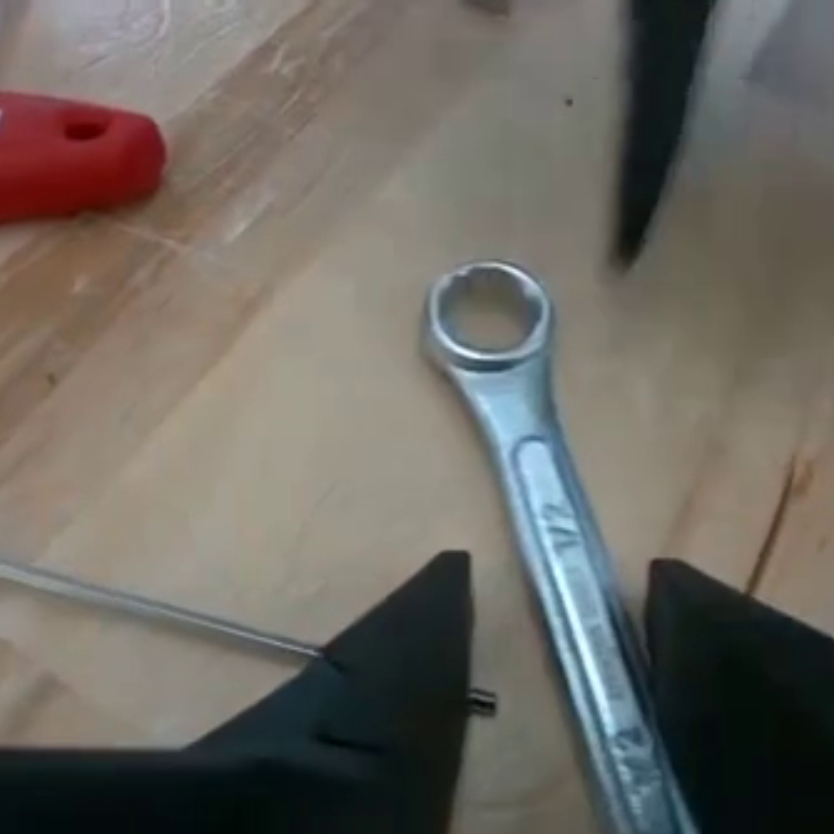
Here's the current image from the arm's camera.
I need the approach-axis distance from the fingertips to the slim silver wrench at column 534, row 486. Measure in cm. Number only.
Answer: 1.5
